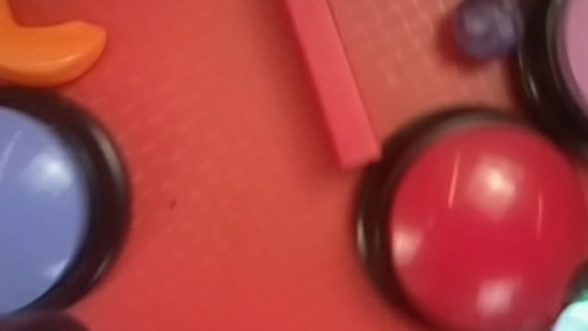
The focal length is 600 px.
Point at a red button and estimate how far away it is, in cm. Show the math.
Location: (487, 219)
Endpoints: (389, 230), (587, 230)
Apparent size = 587 - 389 = 198 px
Actual size: about 7.0 cm
Depth = focal length * actual size / apparent size = 600 * 7.0 / 198 = 21.2 cm
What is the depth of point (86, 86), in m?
0.224
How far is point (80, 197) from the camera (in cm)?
19.5
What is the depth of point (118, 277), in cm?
22.1
